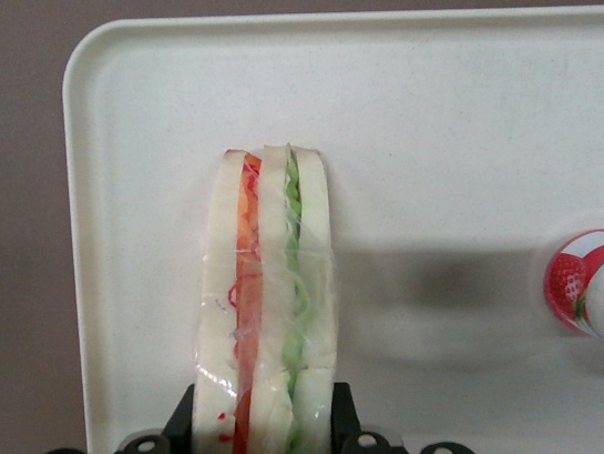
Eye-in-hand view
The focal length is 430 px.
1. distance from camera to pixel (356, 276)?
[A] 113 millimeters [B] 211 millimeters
B
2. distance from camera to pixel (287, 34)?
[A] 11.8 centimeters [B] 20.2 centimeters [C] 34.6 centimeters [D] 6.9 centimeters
B
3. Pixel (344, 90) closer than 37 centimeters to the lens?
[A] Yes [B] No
A
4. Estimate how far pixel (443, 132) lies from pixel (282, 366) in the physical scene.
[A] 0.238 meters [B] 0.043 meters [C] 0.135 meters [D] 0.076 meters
C
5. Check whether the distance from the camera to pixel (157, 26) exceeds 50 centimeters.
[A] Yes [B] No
B
